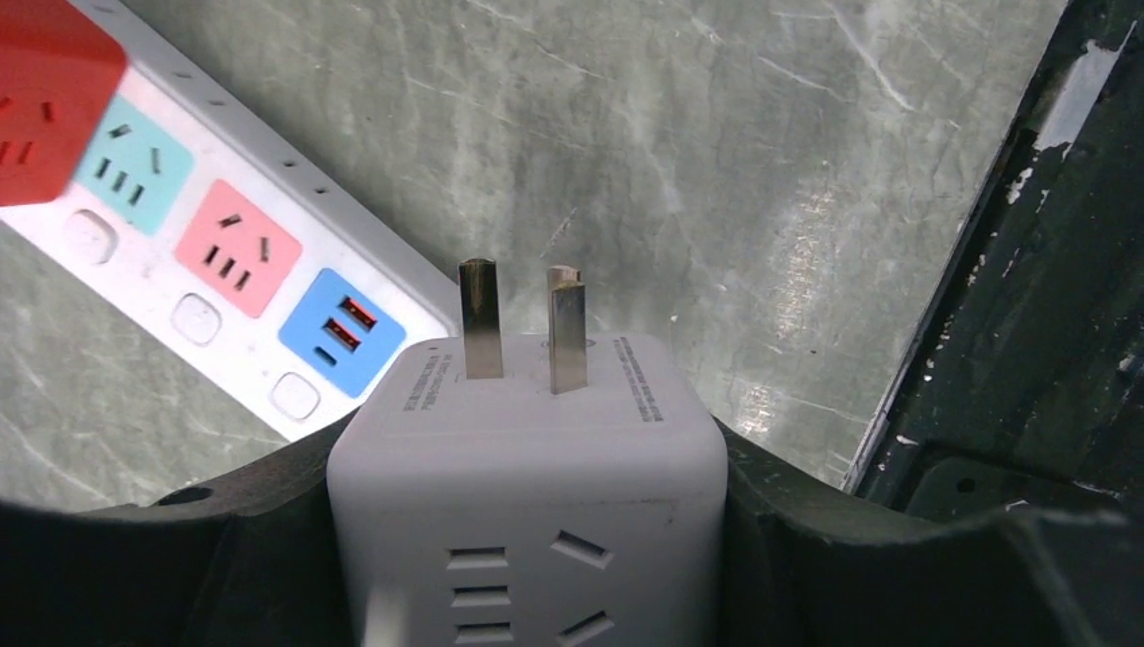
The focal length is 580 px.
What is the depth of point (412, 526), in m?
0.082
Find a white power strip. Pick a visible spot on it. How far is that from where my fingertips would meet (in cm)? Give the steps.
Where the fingertips would meet: pixel (546, 395), depth ≈ 14.9 cm
White power strip: pixel (212, 235), depth ≈ 18.6 cm
Ahead = object depth − fingertip depth = 18.6 − 14.9 = 3.7 cm
Right of the fingertips ≈ -10.9 cm
Down from the fingertips ≈ -4.7 cm
Distance = √(ahead² + right² + down²) = √(3.7² + (-10.9)² + (-4.7)²) = 12.4 cm
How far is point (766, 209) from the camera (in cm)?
19.3
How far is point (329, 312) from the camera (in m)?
0.190
